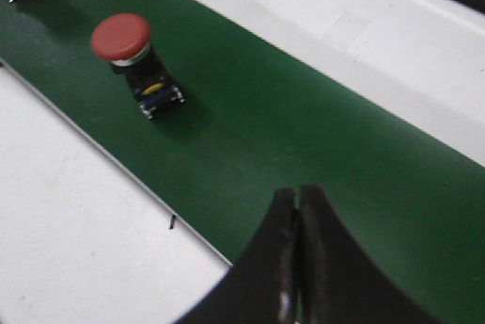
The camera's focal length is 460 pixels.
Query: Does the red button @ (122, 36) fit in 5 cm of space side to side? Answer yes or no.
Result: Yes
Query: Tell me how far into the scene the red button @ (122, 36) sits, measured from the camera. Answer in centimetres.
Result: About 29.3 cm
